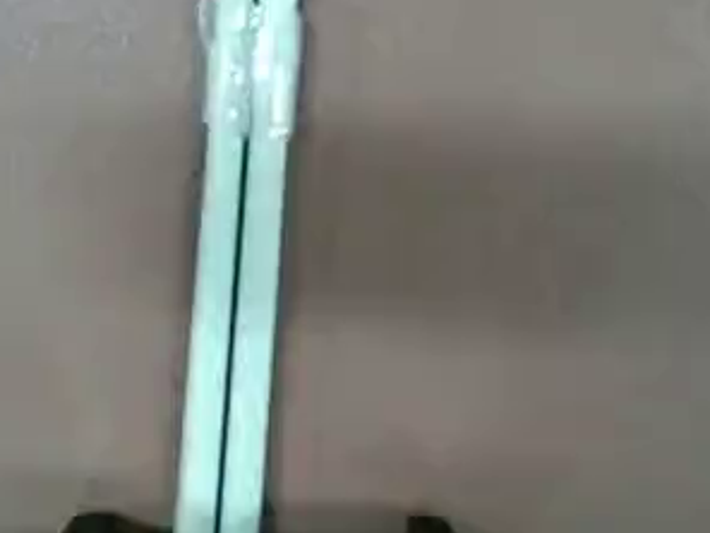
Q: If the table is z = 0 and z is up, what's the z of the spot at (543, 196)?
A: approximately 0.0 centimeters
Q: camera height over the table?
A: approximately 14.4 centimeters
